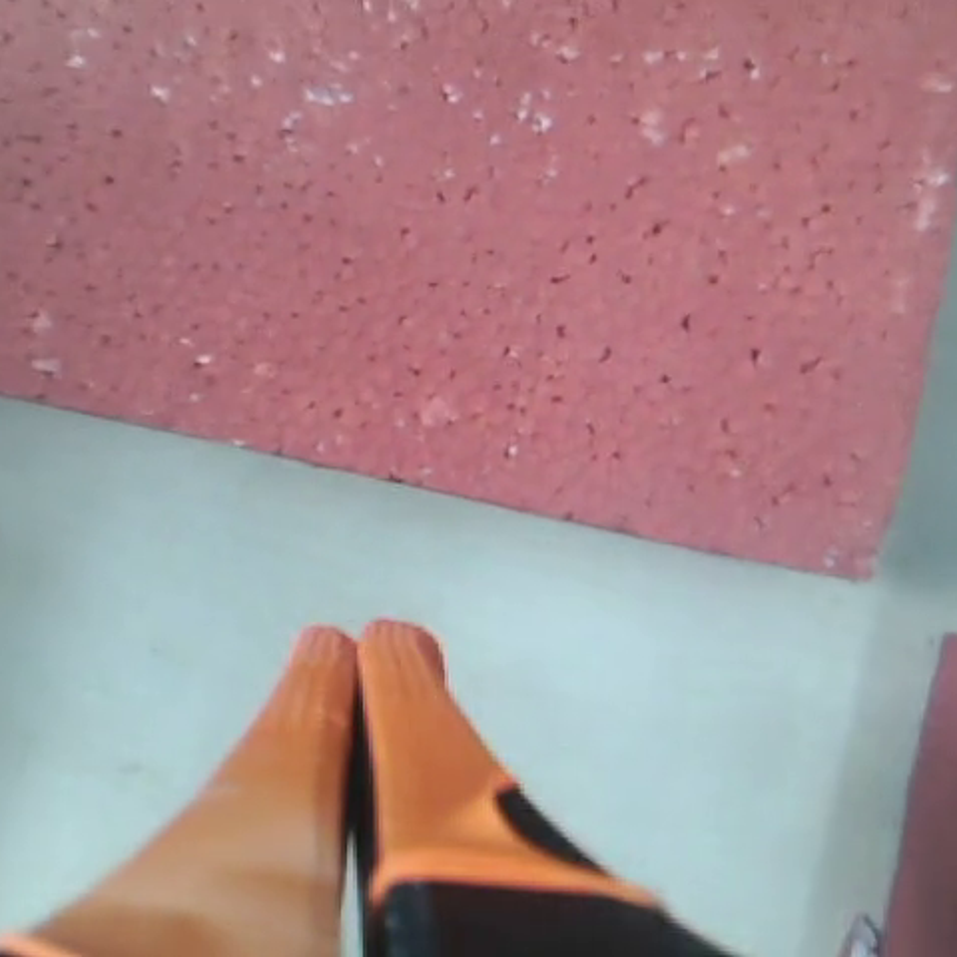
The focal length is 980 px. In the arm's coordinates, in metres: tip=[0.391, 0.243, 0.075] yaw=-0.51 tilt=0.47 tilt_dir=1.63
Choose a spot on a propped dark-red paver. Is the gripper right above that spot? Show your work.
Propped dark-red paver: pixel (589, 260)
Spot straight below the gripper: (469, 604)
Error right in the image ≈ 0.025 m
Error up in the image ≈ 0.063 m
Image right, in the arm's axes = (cos(yaw), sin(yaw)) = (cos(-0.51), sin(-0.51)) = (0.873, -0.488)
Image up, in the arm's axes = (-sin(yaw), cos(yaw)) = (0.488, 0.873)
Move = error right × image right + error up × image up = 0.025 × (0.873, -0.488) + 0.063 × (0.488, 0.873) = (0.053, 0.043) m
Goal = tip + move = (0.391, 0.243) + (0.053, 0.043) = (0.444, 0.286) m
Distance to move = √(0.053² + 0.043²) = 0.068 m
Lined up (within 0.02 m)? 0.068 ≥ 0.02, so no
